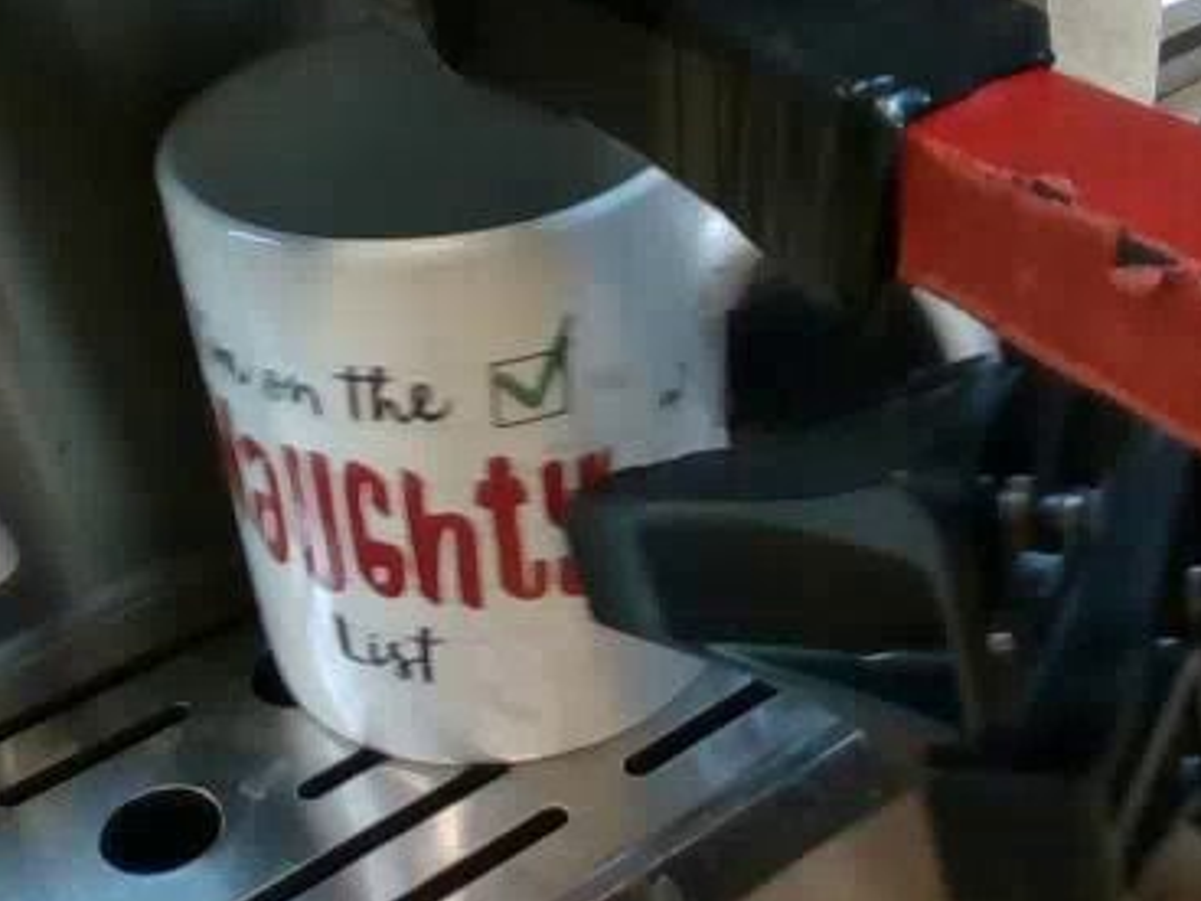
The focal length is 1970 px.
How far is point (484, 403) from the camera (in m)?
0.28
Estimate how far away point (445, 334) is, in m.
0.27
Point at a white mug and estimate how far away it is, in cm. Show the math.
Position in the image: (458, 311)
Opposite edges: (227, 446), (722, 328)
Apparent size = √((722 − 227)² + (446 − 328)²) = 509 px
Actual size ≈ 7.6 cm
Depth = focal length × actual size ÷ apparent size = 1970 × 7.6 ÷ 509 = 29.4 cm
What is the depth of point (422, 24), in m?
0.23
